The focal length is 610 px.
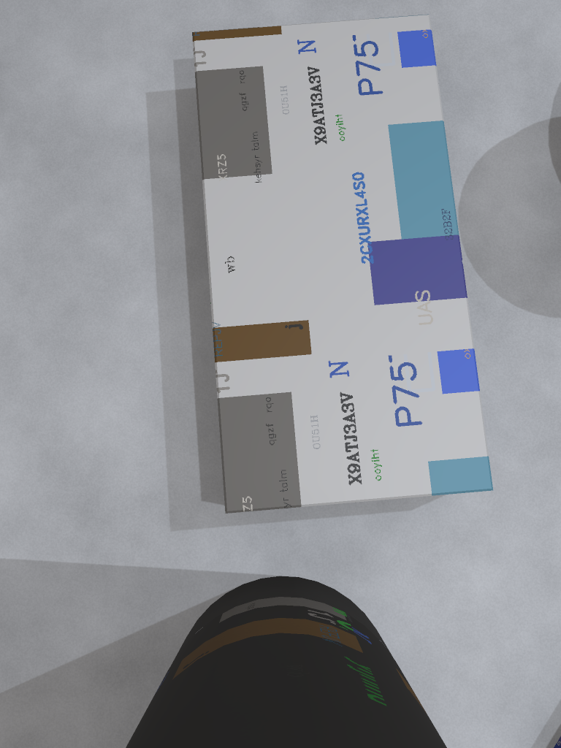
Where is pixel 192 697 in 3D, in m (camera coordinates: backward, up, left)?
(-0.131, -0.070, 0.019)

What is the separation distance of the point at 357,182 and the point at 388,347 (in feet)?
0.21

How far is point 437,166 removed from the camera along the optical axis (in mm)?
235

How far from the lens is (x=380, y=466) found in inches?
8.57

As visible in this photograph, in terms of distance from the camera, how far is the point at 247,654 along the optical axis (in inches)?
5.82

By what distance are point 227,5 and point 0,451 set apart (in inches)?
8.95

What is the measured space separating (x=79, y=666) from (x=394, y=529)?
5.41 inches

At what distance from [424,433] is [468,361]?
0.03 m

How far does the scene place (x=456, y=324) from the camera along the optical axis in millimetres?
225

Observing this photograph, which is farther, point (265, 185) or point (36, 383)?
point (36, 383)

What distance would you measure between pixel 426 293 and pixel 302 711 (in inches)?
6.16

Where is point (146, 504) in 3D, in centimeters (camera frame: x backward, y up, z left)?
(-25.2, -5.4, 5.5)

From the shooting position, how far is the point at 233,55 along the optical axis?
0.24 meters

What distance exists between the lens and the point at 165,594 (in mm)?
246

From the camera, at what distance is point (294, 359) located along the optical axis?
22.3 centimetres

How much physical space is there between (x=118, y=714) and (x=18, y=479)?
0.334ft

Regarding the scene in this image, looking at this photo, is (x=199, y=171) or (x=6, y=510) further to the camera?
(x=199, y=171)

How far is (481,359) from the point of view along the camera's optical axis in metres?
0.26

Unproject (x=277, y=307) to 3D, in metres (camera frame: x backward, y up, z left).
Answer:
(-0.226, 0.025, 0.001)

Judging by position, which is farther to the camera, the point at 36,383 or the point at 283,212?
the point at 36,383

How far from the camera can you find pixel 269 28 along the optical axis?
0.799ft
